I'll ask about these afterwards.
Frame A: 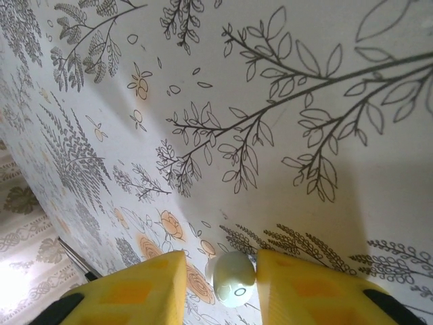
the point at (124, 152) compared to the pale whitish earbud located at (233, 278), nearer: the pale whitish earbud located at (233, 278)
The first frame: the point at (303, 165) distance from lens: 6.4 centimetres
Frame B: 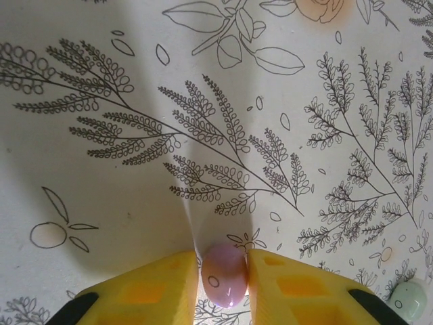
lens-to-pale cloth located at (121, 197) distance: 7.7 centimetres
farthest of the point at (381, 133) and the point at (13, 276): the point at (381, 133)
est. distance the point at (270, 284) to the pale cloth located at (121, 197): 4.8 centimetres
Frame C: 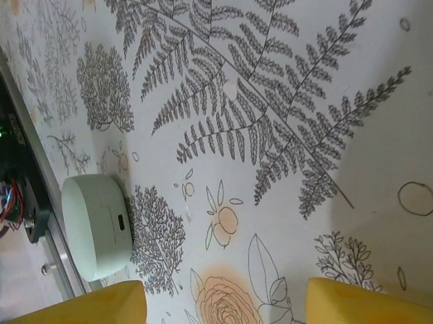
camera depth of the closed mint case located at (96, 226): 16.7 centimetres
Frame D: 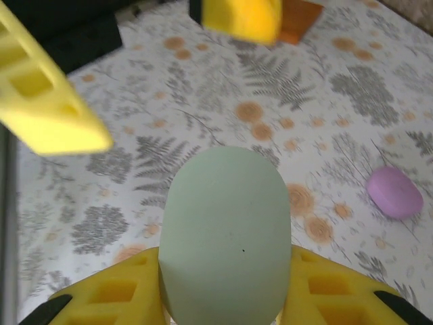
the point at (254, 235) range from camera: 7.8 centimetres
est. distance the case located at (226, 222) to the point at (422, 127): 40.3 centimetres
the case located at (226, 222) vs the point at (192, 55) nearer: the case located at (226, 222)
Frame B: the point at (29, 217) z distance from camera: 6.8 centimetres
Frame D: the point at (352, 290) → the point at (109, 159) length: 33.9 centimetres
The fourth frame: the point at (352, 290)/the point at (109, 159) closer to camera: the point at (352, 290)
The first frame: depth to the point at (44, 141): 25.4 centimetres
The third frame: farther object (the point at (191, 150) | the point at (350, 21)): the point at (191, 150)
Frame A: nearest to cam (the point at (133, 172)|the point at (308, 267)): the point at (308, 267)
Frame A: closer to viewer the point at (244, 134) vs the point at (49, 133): the point at (244, 134)
